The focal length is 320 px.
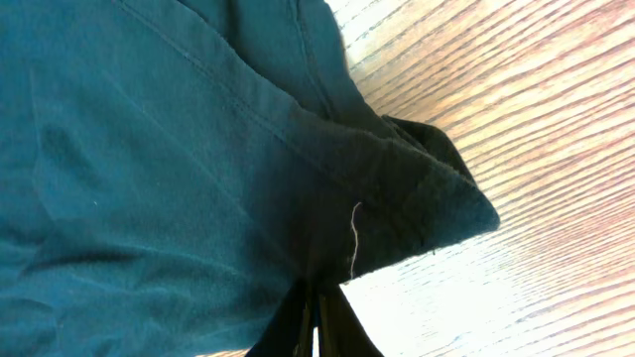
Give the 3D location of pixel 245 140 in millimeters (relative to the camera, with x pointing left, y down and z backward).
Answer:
(42, -23, -198)

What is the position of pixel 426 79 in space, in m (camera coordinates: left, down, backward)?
(-0.065, -0.057, -0.187)

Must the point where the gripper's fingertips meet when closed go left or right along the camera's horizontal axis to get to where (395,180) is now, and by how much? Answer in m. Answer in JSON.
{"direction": "right", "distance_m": 0.046}

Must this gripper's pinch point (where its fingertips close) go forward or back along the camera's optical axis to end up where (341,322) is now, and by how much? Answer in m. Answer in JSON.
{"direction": "back", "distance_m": 0.030}

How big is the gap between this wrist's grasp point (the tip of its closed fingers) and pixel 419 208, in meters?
0.109

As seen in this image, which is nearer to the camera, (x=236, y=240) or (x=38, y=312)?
(x=236, y=240)

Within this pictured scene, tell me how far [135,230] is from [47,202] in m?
0.071

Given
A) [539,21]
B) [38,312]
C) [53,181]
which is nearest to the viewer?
[539,21]

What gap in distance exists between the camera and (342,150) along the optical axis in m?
0.189

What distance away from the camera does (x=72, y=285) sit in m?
0.245

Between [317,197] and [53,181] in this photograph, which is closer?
[317,197]

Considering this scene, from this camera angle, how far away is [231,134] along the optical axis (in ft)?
0.648

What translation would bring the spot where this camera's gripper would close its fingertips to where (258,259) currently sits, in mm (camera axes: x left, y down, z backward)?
(37, 20, -118)

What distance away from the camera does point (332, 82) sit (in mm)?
187

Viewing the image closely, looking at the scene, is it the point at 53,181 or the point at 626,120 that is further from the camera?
the point at 53,181

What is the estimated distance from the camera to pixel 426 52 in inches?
7.18

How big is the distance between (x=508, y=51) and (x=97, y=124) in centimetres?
25.4

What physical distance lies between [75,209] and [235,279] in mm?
126

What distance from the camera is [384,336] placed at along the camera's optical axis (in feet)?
0.814

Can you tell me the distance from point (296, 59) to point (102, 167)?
0.148 metres

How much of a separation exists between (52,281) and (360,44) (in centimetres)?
28.5

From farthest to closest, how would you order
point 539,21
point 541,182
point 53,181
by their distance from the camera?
1. point 53,181
2. point 541,182
3. point 539,21

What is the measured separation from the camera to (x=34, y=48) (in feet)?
0.653

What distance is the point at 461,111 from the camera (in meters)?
0.190

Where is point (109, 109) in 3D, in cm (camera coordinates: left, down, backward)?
(13.1, -4.3, -20.4)

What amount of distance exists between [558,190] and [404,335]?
0.148m

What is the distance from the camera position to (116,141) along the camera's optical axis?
0.209 meters
